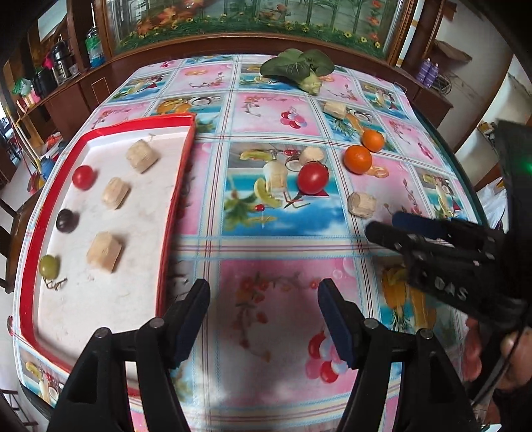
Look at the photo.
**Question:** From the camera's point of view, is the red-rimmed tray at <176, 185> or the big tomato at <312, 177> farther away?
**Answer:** big tomato

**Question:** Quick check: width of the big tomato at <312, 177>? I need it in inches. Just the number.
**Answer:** 1.2

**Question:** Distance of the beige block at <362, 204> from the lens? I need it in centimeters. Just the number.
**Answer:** 18.2

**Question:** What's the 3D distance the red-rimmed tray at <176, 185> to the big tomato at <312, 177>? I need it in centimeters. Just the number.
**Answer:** 12.3

